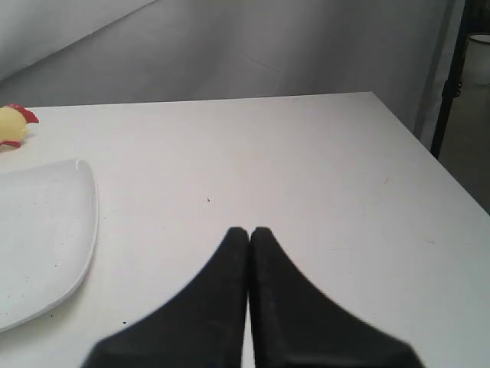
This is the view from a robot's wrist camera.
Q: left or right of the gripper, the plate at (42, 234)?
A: left
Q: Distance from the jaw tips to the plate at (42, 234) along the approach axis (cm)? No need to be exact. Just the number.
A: 24
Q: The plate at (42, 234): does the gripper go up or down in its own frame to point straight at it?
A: down
